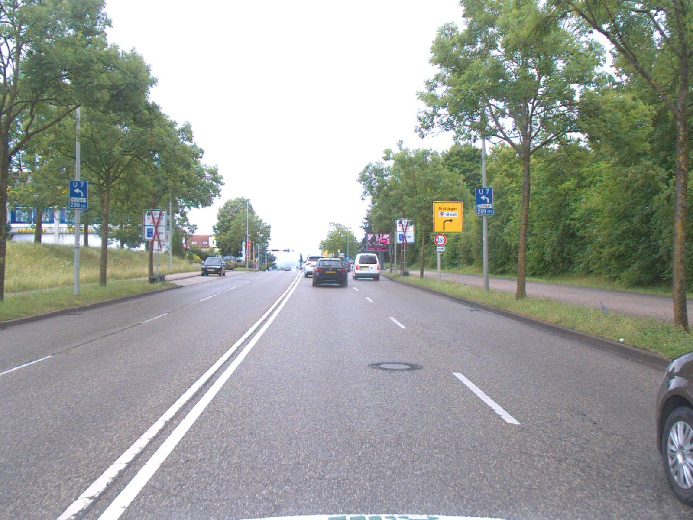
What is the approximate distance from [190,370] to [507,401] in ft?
14.3

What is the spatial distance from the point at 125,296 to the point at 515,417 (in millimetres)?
23922

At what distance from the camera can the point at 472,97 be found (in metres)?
19.3

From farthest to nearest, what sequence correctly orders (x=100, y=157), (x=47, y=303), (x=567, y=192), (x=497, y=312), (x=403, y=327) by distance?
(x=567, y=192)
(x=100, y=157)
(x=47, y=303)
(x=497, y=312)
(x=403, y=327)

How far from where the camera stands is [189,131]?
3220 cm

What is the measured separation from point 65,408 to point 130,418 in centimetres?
105

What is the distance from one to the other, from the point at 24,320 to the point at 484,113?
1382 cm

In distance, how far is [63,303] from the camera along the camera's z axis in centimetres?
2216

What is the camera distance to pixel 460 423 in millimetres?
6584

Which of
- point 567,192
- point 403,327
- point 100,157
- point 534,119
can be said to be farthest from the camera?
point 567,192

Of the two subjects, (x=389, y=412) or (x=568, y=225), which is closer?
(x=389, y=412)

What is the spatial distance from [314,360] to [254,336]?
356 centimetres

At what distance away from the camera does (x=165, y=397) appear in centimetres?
762

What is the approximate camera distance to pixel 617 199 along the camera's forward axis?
3220cm

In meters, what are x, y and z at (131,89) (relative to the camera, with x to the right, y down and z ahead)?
(-6.12, -4.64, 19.91)

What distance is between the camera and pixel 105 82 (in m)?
18.2

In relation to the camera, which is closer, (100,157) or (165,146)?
(165,146)

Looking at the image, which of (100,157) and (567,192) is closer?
(100,157)

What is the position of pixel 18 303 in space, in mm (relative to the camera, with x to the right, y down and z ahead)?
(-9526, 1197, 20321)

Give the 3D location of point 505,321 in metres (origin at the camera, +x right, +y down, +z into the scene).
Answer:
(3.89, 1.44, 17.11)

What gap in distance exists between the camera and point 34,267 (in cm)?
3992

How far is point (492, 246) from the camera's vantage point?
169 feet

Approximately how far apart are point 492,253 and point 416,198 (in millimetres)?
13917
